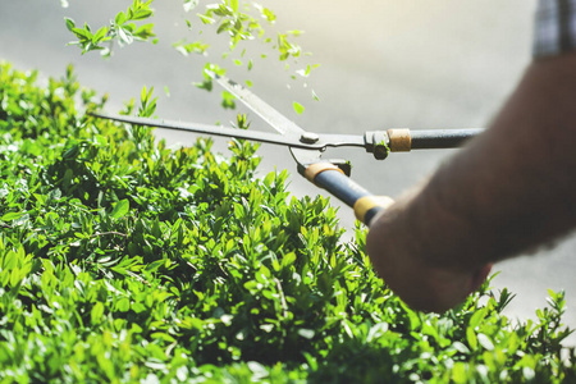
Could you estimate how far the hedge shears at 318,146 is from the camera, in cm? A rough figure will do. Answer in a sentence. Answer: In this image, the depth of the hedge shears at 318,146 is roughly 73 cm.
